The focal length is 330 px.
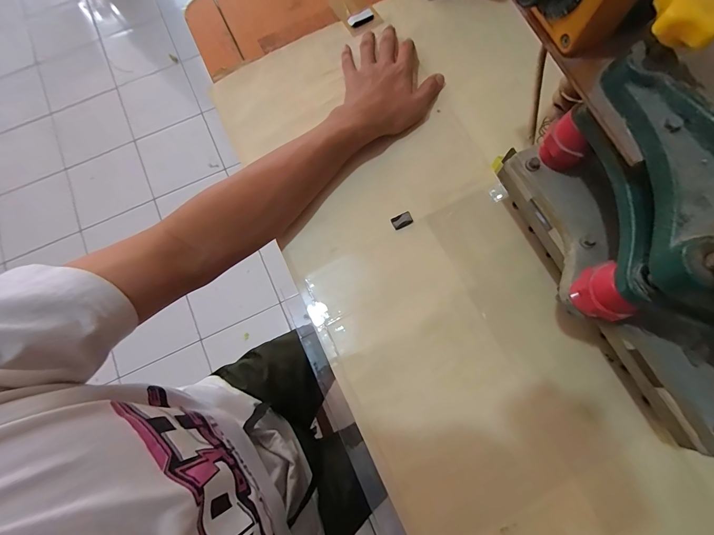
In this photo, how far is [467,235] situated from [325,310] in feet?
0.59

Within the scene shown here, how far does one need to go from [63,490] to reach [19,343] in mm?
98

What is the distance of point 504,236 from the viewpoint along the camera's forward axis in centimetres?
36.6

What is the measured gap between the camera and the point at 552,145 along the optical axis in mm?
267

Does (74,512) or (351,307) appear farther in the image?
(351,307)

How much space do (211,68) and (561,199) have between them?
1.525 ft

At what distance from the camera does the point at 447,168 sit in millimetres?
393

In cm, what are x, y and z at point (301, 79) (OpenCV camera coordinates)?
(-7.2, -24.5, 42.8)

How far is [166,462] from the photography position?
0.736 ft

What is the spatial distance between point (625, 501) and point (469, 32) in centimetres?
56.1

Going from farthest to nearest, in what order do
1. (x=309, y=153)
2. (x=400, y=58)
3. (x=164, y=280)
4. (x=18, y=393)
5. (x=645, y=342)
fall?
(x=400, y=58) → (x=309, y=153) → (x=164, y=280) → (x=645, y=342) → (x=18, y=393)

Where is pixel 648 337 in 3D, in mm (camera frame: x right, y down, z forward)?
(219, 53, 247)

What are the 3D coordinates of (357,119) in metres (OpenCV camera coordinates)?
(0.000, -0.163, 0.362)

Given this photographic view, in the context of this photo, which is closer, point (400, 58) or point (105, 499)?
point (105, 499)

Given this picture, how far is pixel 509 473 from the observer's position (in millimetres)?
307

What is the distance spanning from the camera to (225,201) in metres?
0.32

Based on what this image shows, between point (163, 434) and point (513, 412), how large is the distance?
0.31 meters

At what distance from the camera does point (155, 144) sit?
5.213 ft

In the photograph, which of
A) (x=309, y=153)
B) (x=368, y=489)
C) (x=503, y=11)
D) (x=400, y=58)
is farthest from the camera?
(x=368, y=489)

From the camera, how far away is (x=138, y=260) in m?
0.28

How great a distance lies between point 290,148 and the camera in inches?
13.85

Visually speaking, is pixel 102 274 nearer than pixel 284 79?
Yes

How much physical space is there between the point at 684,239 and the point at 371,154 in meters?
0.30
